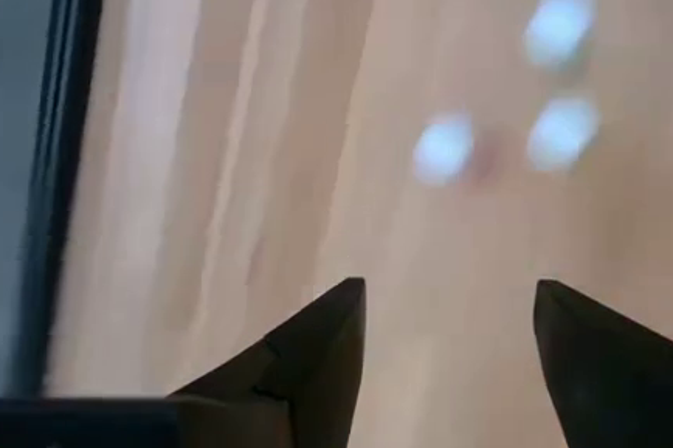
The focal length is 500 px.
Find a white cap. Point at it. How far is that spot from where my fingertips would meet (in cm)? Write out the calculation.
Where the fingertips would meet: pixel (451, 310), depth ≈ 11.0 cm
White cap: pixel (442, 149), depth ≈ 25.7 cm
Forward = object depth − fingertip depth = 25.7 − 11.0 = 14.7 cm
Right of the fingertips ≈ 0.9 cm
Down from the fingertips ≈ -5.6 cm
Distance = √(forward² + right² + down²) = √(14.7² + 0.9² + (-5.6)²) = 15.8 cm
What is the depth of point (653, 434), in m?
0.063
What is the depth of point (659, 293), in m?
0.281
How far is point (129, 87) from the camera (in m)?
0.401
